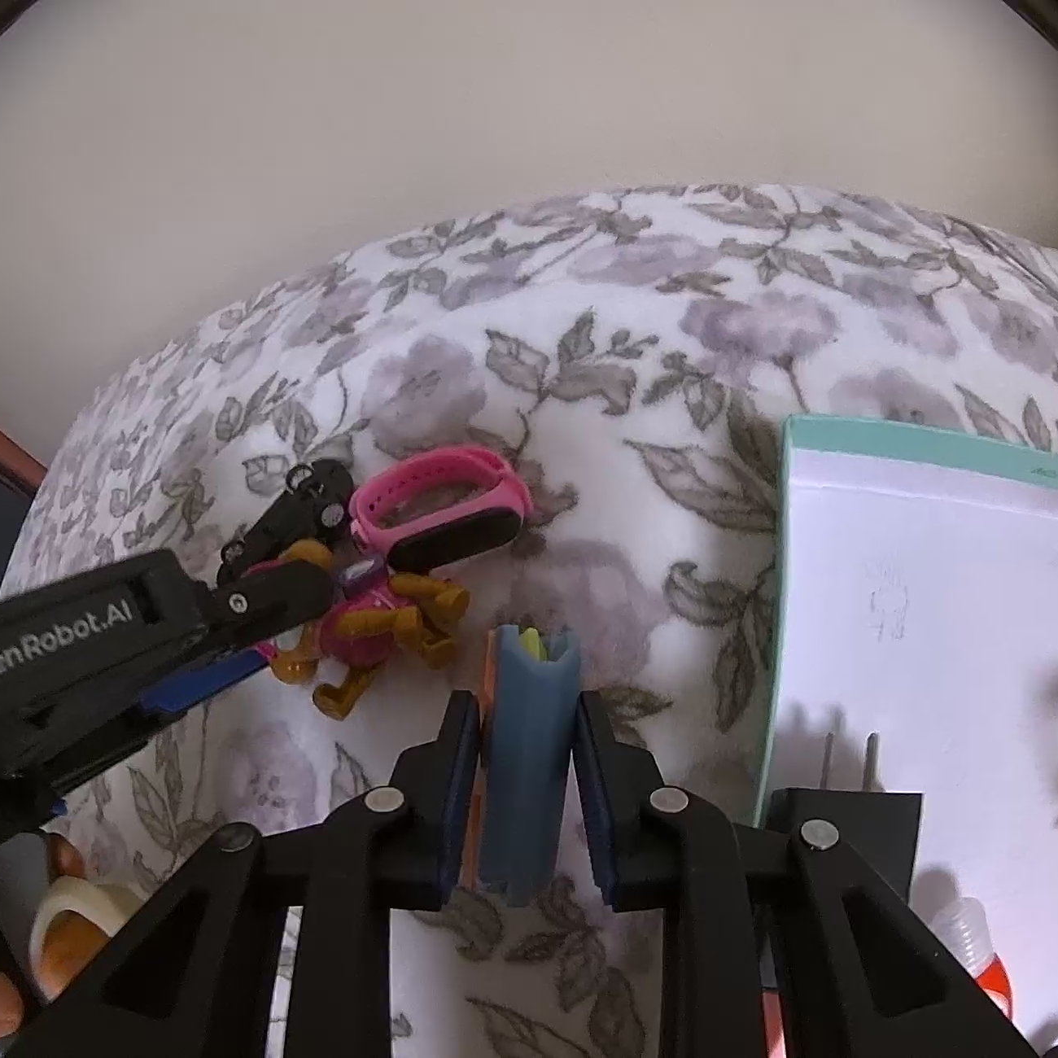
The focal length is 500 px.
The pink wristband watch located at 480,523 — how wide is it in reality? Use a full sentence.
The span of the pink wristband watch located at 480,523 from edge to edge is 6.1 centimeters.
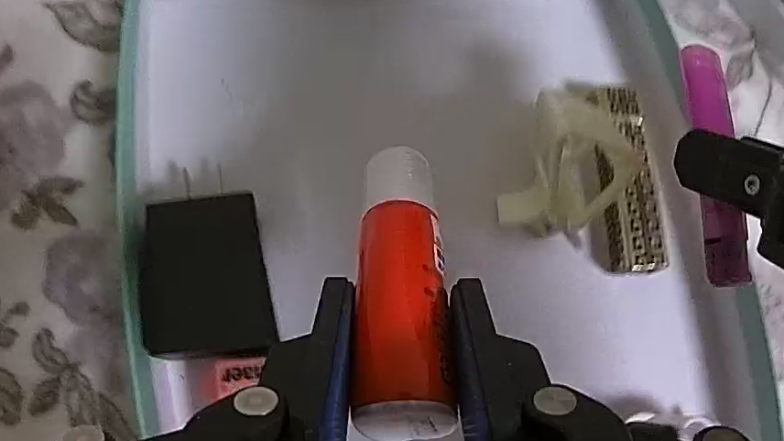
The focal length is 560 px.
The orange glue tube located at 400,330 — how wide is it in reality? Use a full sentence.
The span of the orange glue tube located at 400,330 from edge to edge is 1.8 centimeters.
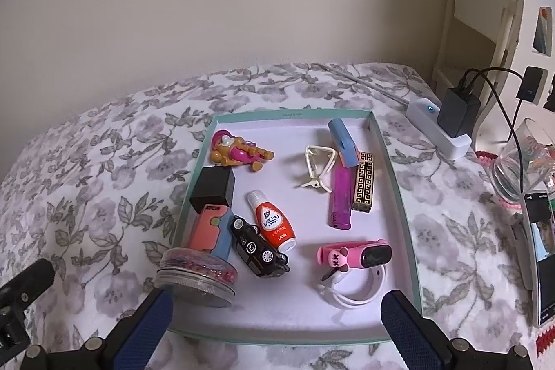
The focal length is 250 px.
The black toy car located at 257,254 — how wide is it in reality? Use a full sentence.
The span of the black toy car located at 257,254 from edge to edge is 2.7 centimeters.
